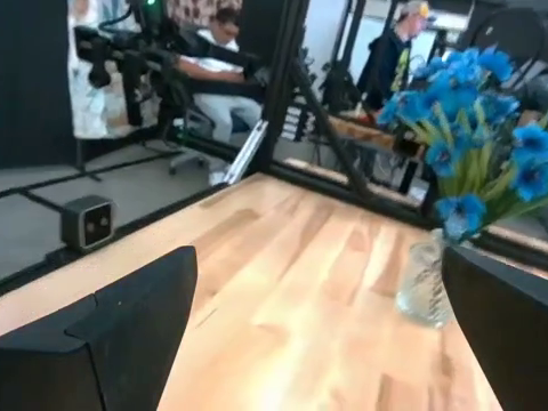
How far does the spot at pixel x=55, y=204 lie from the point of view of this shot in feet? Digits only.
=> 7.3
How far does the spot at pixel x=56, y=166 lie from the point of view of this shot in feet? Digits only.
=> 8.9
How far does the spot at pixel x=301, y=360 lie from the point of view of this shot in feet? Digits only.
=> 1.1
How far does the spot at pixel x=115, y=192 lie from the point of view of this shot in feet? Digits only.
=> 8.4
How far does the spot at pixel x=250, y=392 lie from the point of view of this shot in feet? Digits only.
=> 1.0
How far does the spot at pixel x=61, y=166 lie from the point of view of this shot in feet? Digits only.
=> 9.0
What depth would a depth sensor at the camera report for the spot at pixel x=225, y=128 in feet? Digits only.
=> 9.1
